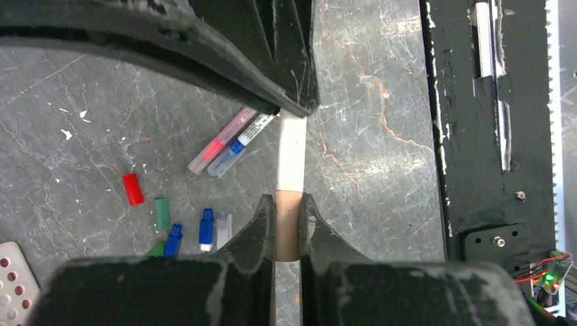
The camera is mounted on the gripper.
(1) Depth reading at the surface at (56, 188)?
Solution: ~11.1 inches
(2) Tell me how much more distant the surface at (191, 126) is than the surface at (306, 252).
Solution: ~8.0 inches
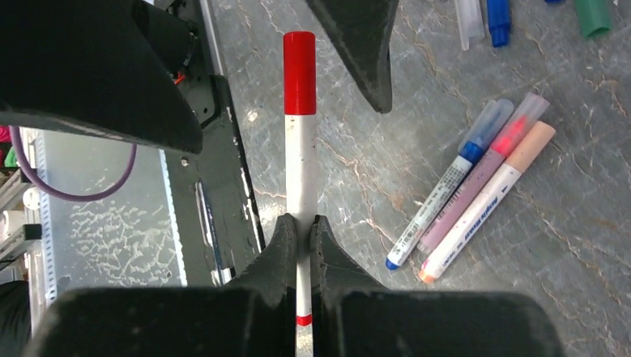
(3) Depth reading at the surface at (578, 175)?
Solution: ~7.9 inches
